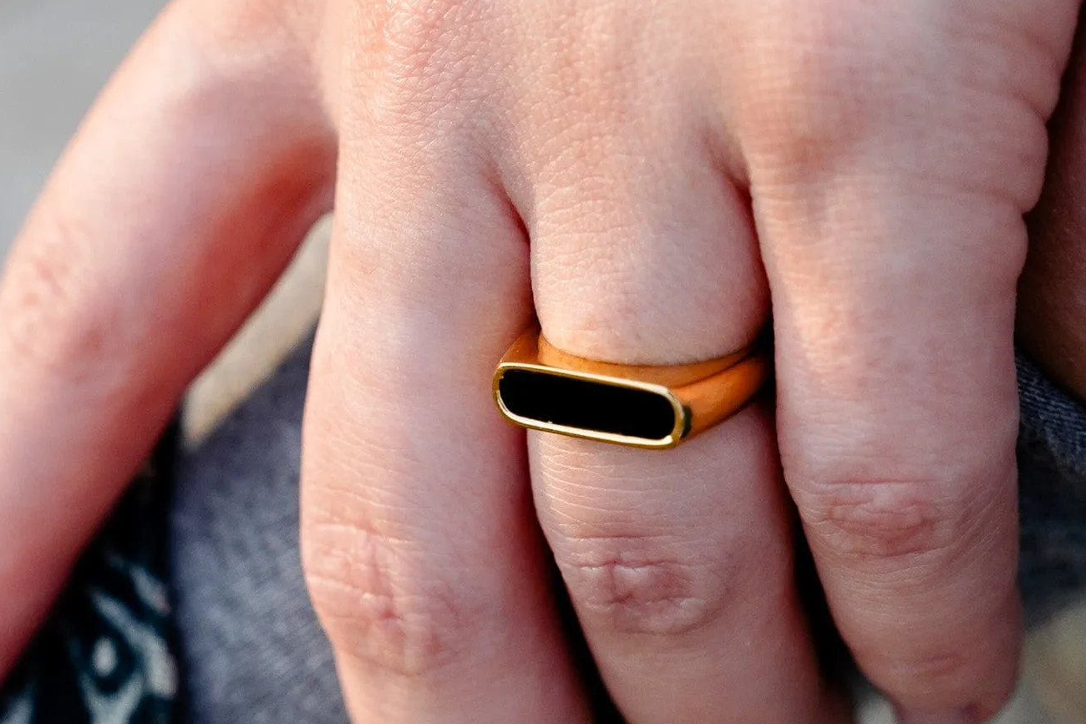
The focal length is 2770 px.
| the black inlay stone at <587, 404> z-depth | 21.4 centimetres. |
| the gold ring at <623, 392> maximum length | 2.0 centimetres. |
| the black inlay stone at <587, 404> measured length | 1.4 centimetres. |
